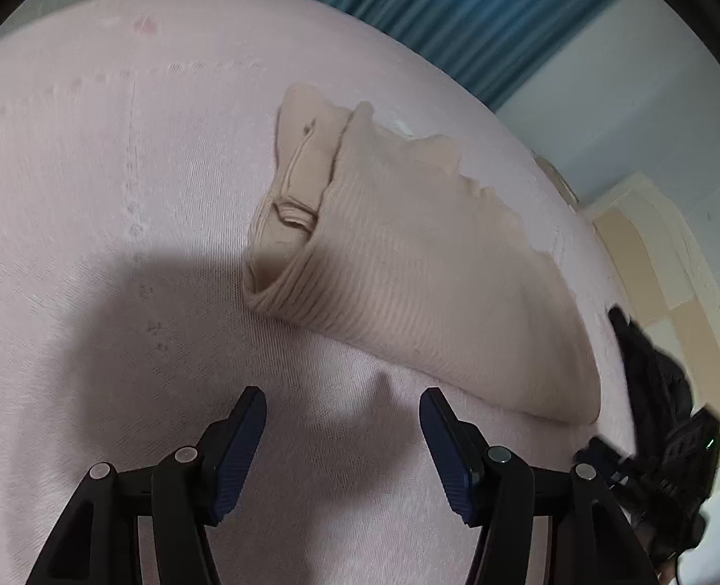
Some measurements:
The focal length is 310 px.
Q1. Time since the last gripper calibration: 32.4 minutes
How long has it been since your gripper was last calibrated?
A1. 32.4 minutes

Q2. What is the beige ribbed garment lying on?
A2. a pale pink bedspread

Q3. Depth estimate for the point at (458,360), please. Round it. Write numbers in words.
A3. seven inches

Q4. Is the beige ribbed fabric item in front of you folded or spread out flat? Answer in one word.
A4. folded

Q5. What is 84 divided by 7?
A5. 12

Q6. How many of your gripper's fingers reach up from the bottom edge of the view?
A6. two

